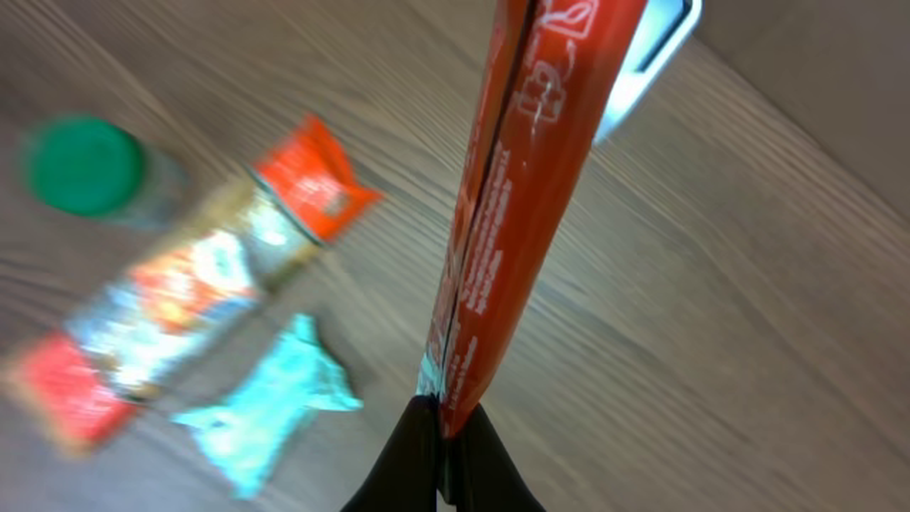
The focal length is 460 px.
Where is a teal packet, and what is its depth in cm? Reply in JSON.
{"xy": [295, 386], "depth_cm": 34.0}
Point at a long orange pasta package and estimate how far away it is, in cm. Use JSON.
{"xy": [560, 40], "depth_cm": 5.2}
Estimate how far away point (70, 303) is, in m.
0.37
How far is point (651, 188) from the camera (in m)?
0.40
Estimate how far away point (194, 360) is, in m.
0.37
